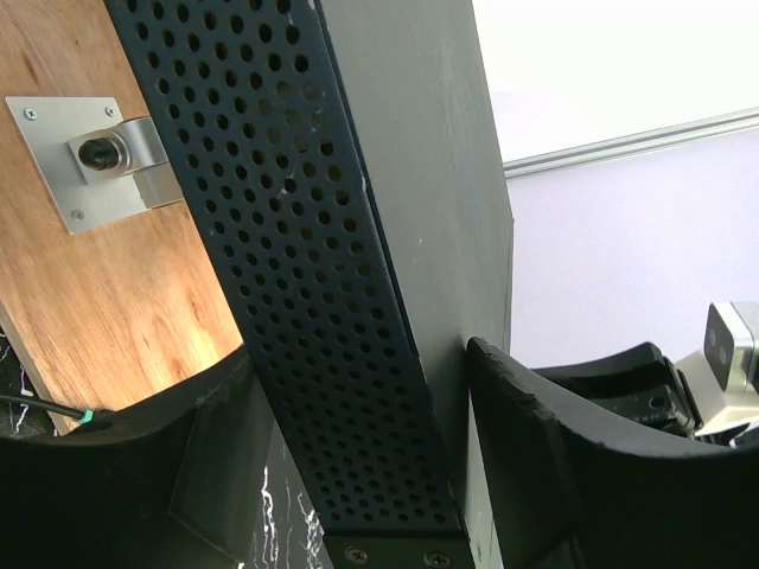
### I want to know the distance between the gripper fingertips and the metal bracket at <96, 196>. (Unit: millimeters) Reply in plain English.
From the end effector fingertips to the metal bracket at <96, 196> it is 333 millimeters.

